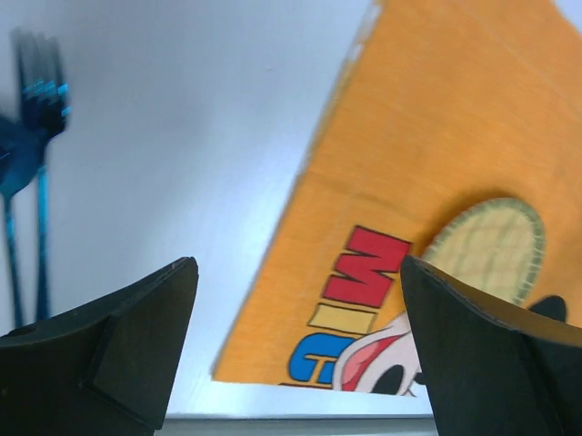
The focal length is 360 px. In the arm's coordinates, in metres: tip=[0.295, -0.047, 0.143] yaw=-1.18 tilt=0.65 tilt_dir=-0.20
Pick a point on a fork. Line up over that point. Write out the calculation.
Fork: at (39, 67)
Where the gripper would land: (232, 191)
Gap right in the picture ≈ -0.103 m
Gap up in the picture ≈ 0.084 m
Picture right, in the arm's axes = (cos(yaw), sin(yaw)) = (cos(-1.18), sin(-1.18)) = (0.381, -0.925)
Picture up, in the arm's axes = (-sin(yaw), cos(yaw)) = (0.925, 0.381)
Move = gap right × picture right + gap up × picture up = -0.103 × (0.381, -0.925) + 0.084 × (0.925, 0.381) = (0.038, 0.127) m
Target = tip + move = (0.295, -0.047) + (0.038, 0.127) = (0.333, 0.080) m
Distance to move = √(0.038² + 0.127²) = 0.133 m
Lined up to begin with (within 0.02 m)? 0.133 ≥ 0.02, so no
